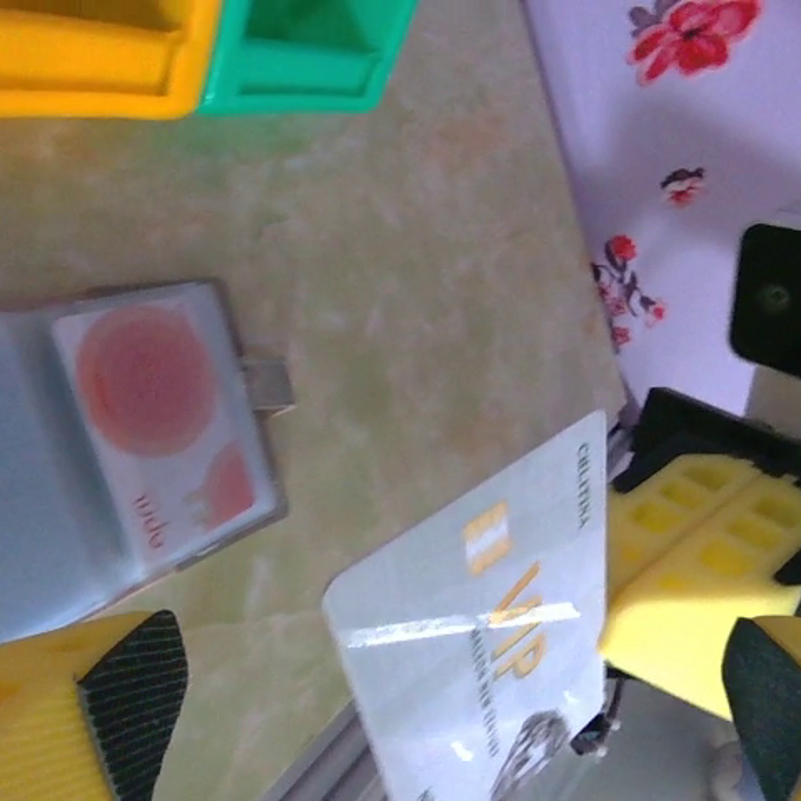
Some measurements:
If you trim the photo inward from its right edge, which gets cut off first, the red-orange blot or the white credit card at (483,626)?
the white credit card
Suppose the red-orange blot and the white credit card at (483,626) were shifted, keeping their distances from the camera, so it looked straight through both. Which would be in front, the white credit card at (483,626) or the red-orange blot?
the white credit card
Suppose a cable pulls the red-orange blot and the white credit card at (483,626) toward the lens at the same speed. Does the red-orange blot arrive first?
no
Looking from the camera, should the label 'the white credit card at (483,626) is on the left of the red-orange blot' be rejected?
yes
